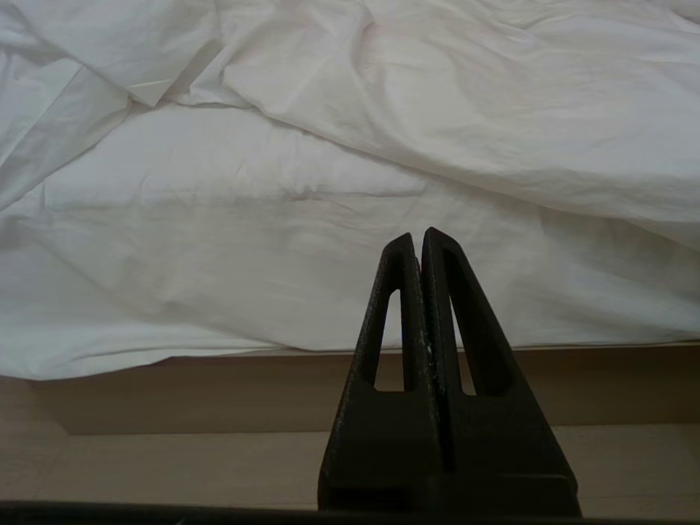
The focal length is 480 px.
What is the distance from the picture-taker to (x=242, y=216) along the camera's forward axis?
52.0cm

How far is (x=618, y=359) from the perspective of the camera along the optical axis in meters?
0.674

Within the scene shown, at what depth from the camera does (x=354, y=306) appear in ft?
1.859

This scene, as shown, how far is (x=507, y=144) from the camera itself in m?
0.450

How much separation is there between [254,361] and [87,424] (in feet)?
1.506

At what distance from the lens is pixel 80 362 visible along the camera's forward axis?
0.618 metres

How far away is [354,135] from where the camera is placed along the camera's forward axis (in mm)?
495

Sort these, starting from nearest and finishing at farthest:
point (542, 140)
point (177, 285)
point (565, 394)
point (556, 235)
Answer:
point (542, 140) → point (556, 235) → point (177, 285) → point (565, 394)

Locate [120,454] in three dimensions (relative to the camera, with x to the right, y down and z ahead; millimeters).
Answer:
(-402, 338, 851)

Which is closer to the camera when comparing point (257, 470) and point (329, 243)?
point (329, 243)

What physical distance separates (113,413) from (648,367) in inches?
34.43

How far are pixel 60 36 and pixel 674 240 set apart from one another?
26.27 inches

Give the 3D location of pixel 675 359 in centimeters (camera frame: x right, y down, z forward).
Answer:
(47.5, 14.2, 66.2)

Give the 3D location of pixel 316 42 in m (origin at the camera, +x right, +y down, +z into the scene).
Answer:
(-0.039, -0.258, 0.564)

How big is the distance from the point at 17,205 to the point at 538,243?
0.560 m

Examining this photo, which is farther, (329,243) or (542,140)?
(329,243)

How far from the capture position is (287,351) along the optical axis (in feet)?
1.950

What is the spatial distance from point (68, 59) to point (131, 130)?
0.285 ft

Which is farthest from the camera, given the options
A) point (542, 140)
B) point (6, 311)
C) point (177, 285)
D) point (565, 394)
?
point (565, 394)

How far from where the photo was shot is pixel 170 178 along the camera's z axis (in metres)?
0.513

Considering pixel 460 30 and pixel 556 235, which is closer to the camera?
pixel 556 235

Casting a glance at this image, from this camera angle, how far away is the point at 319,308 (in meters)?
0.569

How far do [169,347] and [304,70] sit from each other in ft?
1.217
